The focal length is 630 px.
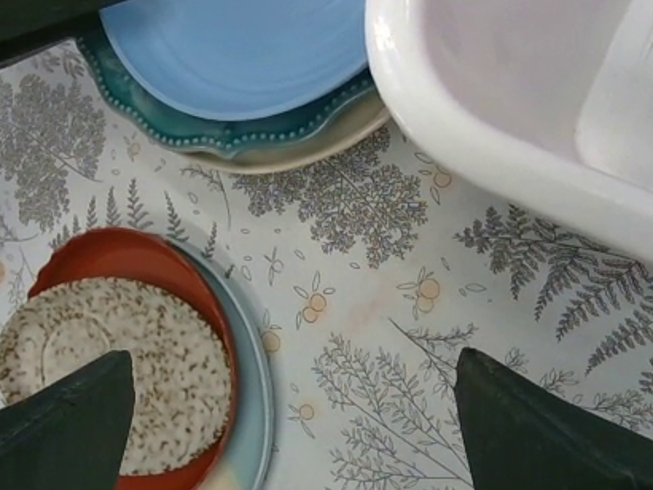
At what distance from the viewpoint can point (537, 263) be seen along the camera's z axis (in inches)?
11.04

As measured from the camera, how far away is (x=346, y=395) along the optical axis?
0.32 m

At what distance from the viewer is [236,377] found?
323 millimetres

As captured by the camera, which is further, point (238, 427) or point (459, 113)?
point (238, 427)

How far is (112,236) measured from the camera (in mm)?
367

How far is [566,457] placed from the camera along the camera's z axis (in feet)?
0.29

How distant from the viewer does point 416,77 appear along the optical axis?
13.1 centimetres

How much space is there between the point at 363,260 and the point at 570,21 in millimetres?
146

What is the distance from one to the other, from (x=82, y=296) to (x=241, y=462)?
143 mm

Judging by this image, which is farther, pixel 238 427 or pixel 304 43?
pixel 238 427

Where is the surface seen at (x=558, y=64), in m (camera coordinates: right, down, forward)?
(0.081, -0.063, 0.225)

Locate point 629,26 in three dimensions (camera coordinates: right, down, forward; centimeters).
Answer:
(11.5, -8.3, 24.7)

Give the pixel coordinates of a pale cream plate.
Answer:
(300, 151)

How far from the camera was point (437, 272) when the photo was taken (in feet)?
0.99

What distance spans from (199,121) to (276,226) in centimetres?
8.2

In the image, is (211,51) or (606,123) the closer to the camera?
(606,123)

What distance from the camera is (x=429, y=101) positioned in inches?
5.11

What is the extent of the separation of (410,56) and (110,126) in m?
0.32
